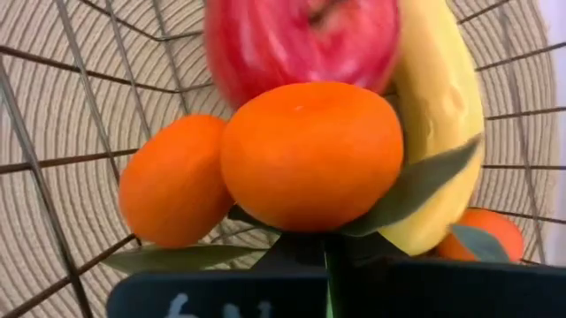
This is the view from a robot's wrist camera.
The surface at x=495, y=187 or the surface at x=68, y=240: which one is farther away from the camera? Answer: The surface at x=495, y=187
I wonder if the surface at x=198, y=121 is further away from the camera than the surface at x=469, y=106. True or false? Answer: False
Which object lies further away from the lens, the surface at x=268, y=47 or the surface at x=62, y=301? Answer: The surface at x=62, y=301
